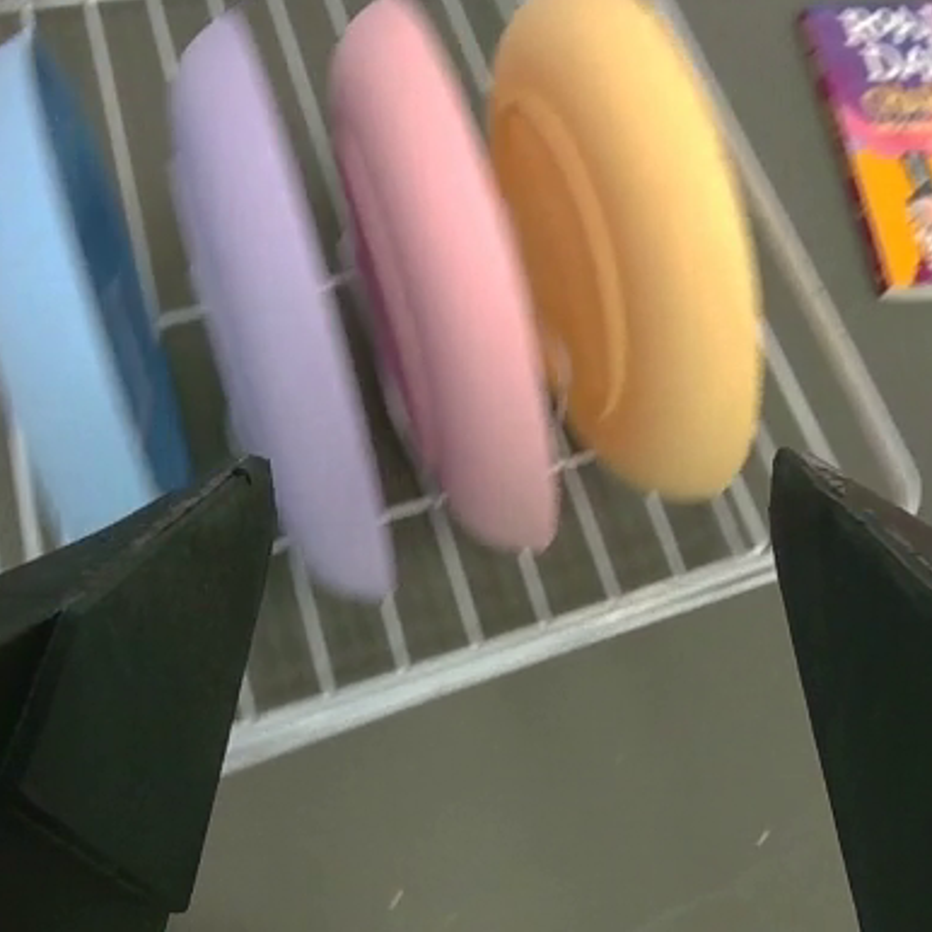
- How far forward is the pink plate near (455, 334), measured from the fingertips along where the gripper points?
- 85 mm.
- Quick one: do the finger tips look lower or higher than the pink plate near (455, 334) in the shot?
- Lower.
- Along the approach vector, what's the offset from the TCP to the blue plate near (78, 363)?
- 60 mm.
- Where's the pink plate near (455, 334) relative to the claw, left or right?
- Left.
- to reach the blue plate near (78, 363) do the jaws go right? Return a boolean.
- False
